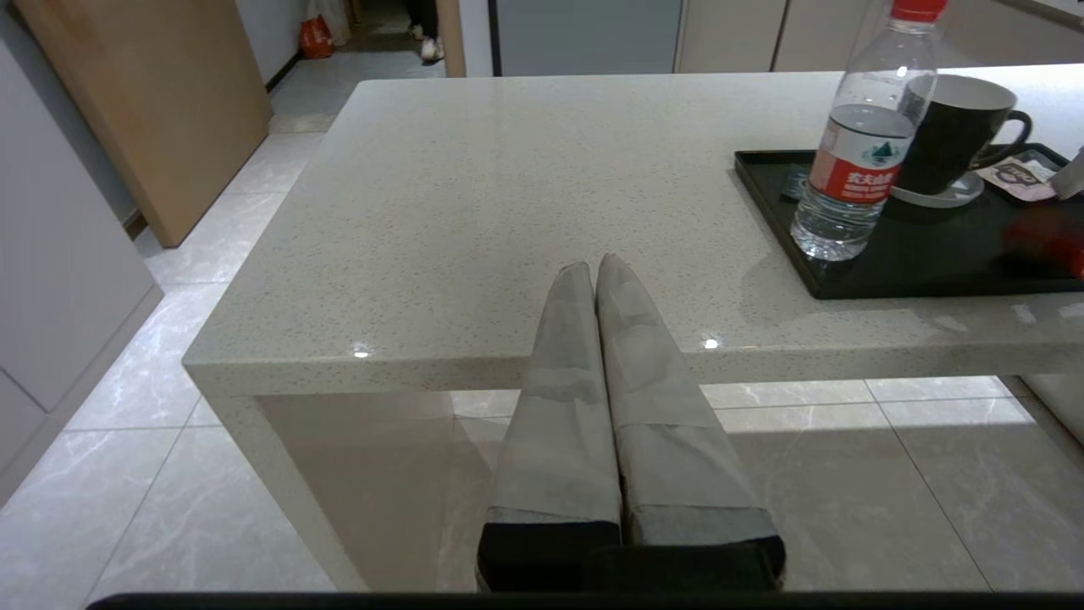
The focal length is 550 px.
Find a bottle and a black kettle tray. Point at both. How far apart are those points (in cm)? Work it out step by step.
Bottle: pixel (890, 79), depth ≈ 40.7 cm
Black kettle tray: pixel (935, 255), depth ≈ 51.5 cm
Gap across the image ≈ 16.2 cm
Depth gap = 51.5 − 40.7 = 10.8 cm
Distance = √(gap across the image² + depth gap²) = √(16.2² + 10.8²) = 19.5 cm
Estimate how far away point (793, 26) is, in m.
2.01
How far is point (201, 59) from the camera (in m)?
2.40
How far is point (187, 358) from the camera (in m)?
0.42
